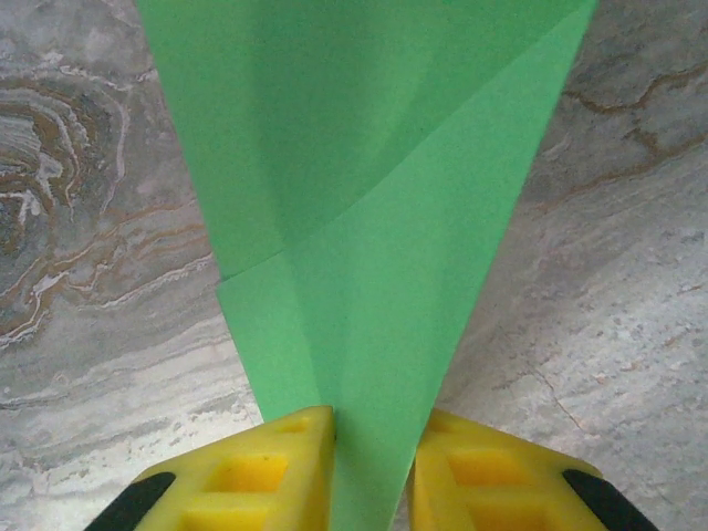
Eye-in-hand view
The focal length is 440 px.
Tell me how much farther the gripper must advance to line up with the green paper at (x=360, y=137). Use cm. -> Approx. 4.4 centimetres.
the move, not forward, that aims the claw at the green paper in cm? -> I'd say 0.2 centimetres to the left and 5.4 centimetres up.
